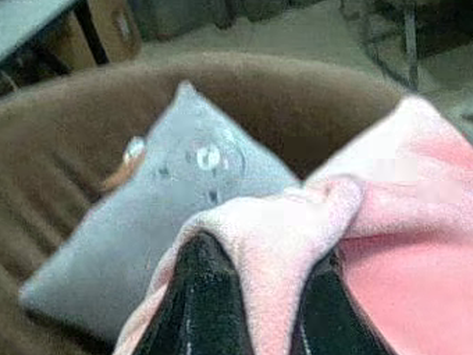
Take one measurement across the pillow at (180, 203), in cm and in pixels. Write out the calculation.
True size: about 25.9 cm
Edges: (77, 326), (242, 130)
Size in the image = sqrt((242 - 77)^2 + (326 - 130)^2) = 256 px
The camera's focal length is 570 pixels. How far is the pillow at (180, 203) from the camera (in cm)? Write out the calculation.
Distance from the camera = focal length * true size / size in the image = 570 * 25.9 / 256 = 57.7 cm
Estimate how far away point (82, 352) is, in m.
0.57
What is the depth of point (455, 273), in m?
0.11
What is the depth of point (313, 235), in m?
0.08
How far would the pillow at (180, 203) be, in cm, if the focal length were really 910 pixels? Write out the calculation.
Distance from the camera = focal length * true size / size in the image = 910 * 25.9 / 256 = 92.1 cm
